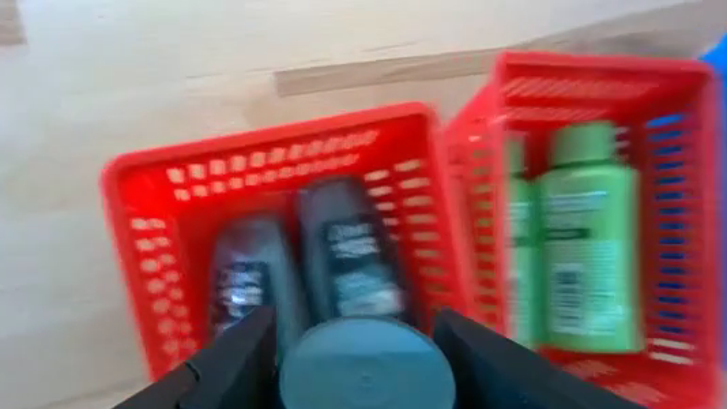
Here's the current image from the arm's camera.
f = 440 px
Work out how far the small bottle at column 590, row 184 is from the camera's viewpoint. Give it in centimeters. roughly 20.7 centimeters
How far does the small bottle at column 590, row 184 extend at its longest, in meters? roughly 0.111 meters
